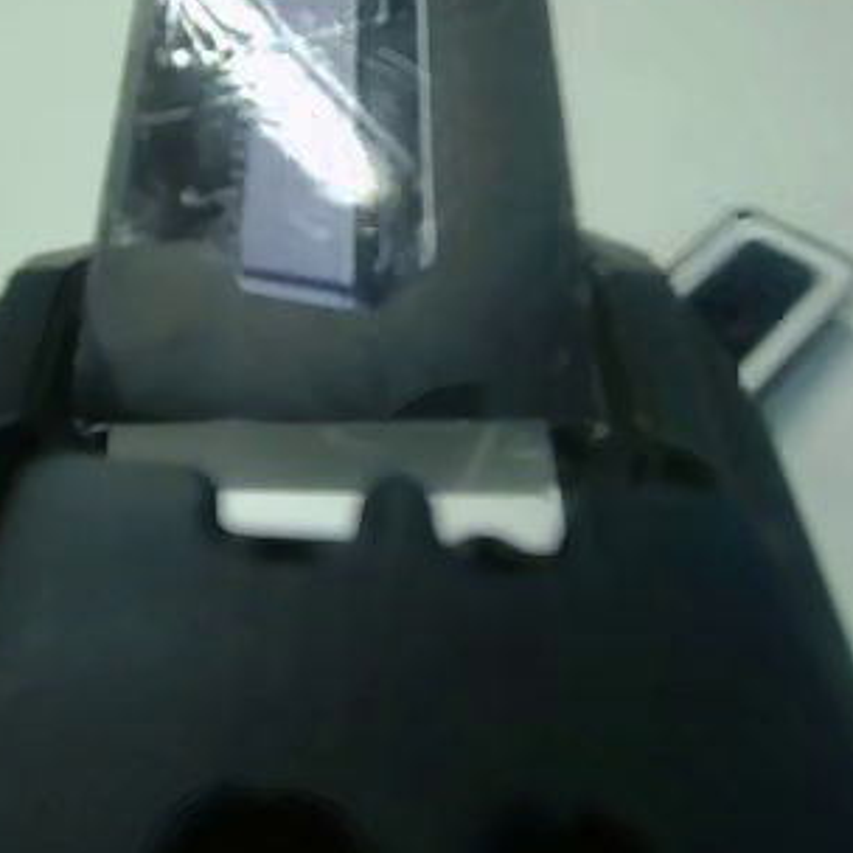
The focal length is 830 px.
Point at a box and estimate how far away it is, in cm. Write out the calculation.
Pixel: (338, 234)
Opposite edges: (124, 89), (556, 89)
Span in pixels = 556 - 124 = 432 px
Real span ~ 5.3 cm
Distance from the camera = focal length * real span / span in pixels = 830 * 5.3 / 432 = 10.2 cm
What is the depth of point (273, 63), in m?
0.104
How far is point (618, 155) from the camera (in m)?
0.356
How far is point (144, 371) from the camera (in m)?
0.087
